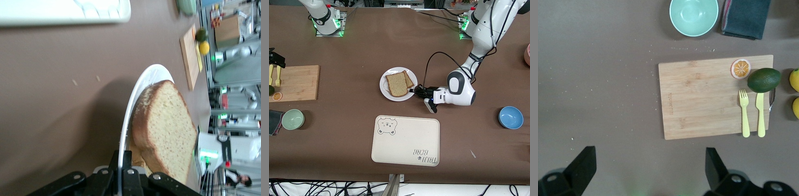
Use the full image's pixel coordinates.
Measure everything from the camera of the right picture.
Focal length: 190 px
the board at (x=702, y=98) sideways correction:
Right 125 millimeters
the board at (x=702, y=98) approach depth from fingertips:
382 millimeters
